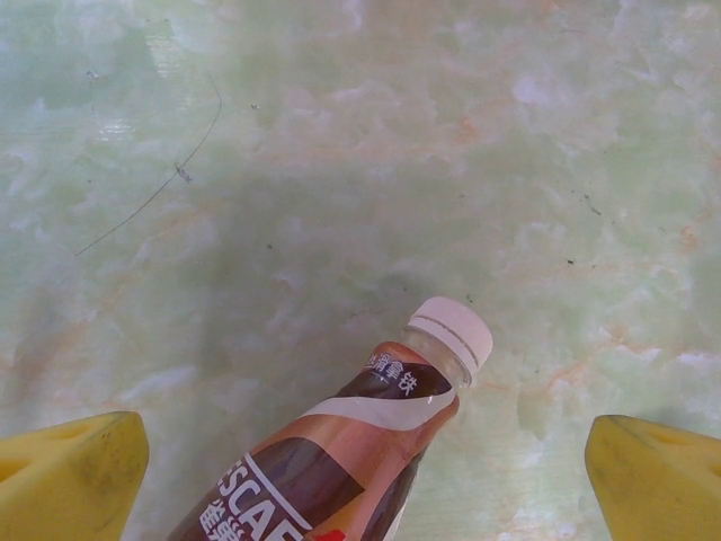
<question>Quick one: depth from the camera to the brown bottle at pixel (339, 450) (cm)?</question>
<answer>It's roughly 13.3 centimetres from the lens.</answer>
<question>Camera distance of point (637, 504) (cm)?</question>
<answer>That's 7.7 centimetres.</answer>
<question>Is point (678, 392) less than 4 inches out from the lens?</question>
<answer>no</answer>
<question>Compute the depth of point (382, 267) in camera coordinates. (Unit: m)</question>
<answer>The depth is 0.194 metres.</answer>
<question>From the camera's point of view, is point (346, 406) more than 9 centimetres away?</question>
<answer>yes</answer>
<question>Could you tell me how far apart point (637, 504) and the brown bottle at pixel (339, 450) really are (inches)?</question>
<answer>My estimate is 3.1 inches.</answer>
